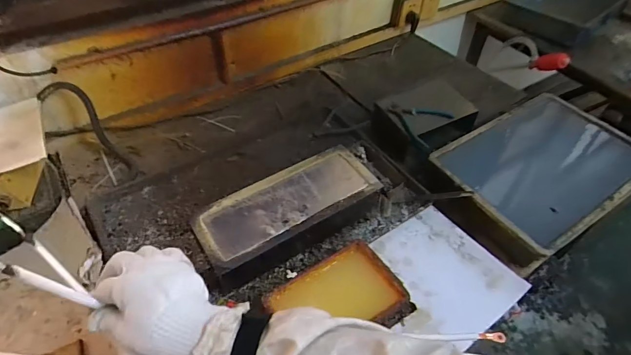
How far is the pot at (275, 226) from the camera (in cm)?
73.8
